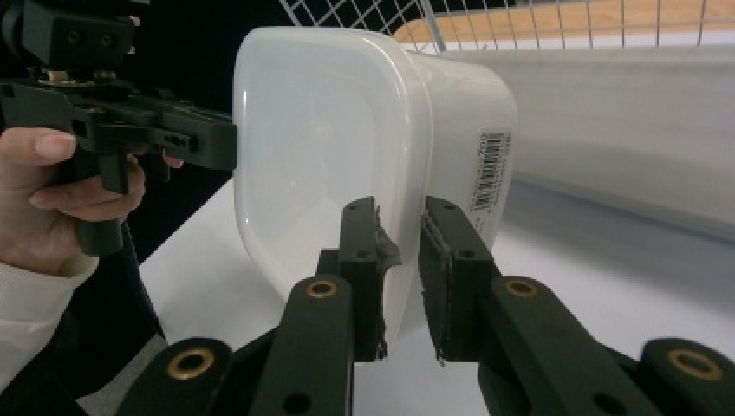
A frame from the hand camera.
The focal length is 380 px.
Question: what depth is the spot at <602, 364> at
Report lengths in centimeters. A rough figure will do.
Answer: 5 centimeters.

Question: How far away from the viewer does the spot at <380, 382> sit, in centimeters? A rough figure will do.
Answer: 25 centimeters.

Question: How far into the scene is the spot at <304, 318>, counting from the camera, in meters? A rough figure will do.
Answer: 0.06 meters.

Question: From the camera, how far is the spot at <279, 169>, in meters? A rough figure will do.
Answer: 0.18 meters.

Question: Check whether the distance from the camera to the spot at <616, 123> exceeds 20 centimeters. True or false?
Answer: True.

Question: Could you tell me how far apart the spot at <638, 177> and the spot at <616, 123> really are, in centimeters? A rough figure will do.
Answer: 5 centimeters.

